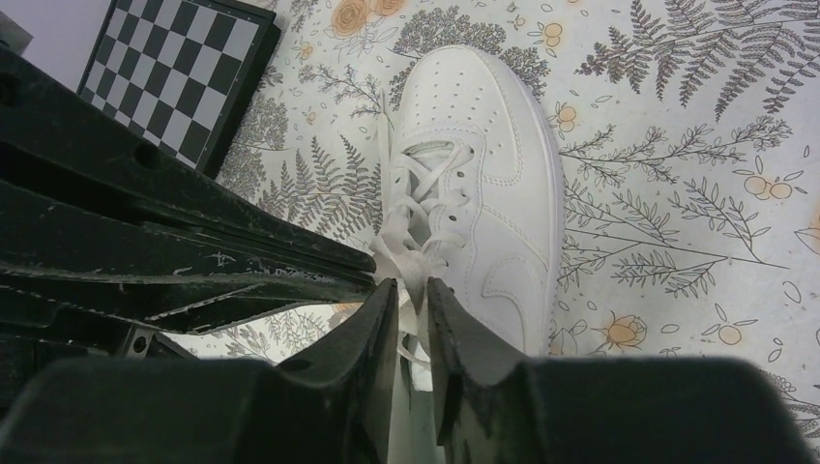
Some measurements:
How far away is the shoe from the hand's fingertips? 5.9 cm.
